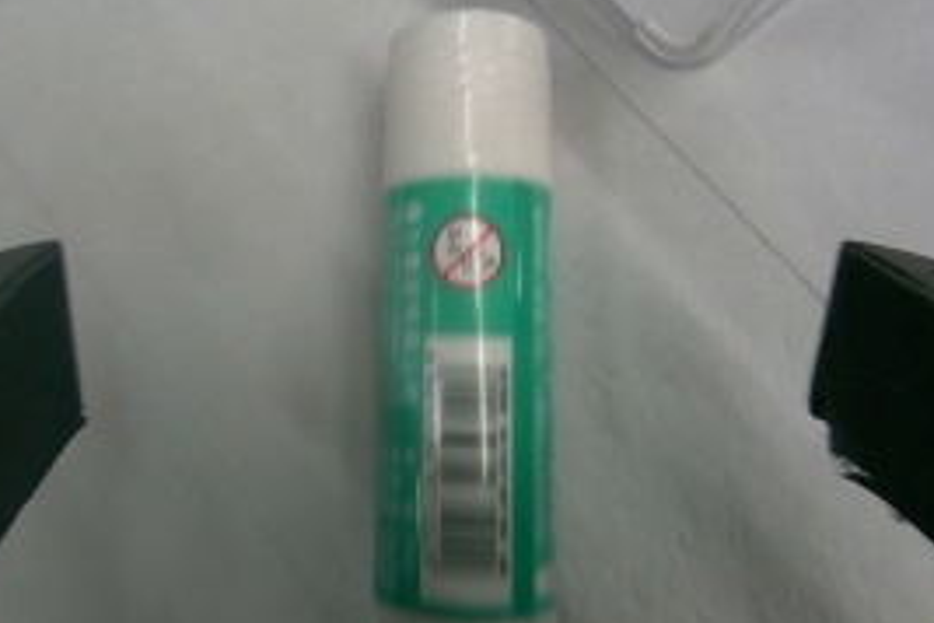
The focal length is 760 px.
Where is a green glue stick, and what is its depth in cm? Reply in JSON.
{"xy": [463, 554], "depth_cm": 9.5}
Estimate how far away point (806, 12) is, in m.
0.134
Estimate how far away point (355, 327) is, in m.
0.128
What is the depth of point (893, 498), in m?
0.080
